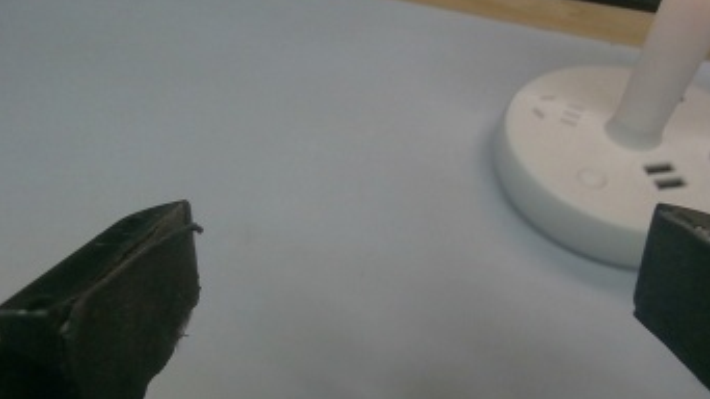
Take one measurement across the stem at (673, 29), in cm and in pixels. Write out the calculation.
True span ~ 2.2 cm
Endpoints: (654, 18), (708, 50)
Span in the image = sqrt((708 - 654)**2 + (50 - 18)**2) = 63 px
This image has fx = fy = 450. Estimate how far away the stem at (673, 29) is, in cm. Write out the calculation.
Distance = focal length * true span / span in the image = 450 * 2.2 / 63 = 15.7 cm
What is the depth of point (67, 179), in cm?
24.5
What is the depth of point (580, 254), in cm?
19.9
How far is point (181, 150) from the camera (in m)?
0.257
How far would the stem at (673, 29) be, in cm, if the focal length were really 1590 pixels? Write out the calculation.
Distance = focal length * true span / span in the image = 1590 * 2.2 / 63 = 55.5 cm
